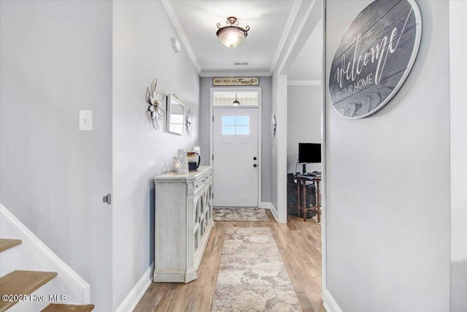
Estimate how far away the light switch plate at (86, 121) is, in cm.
143.7
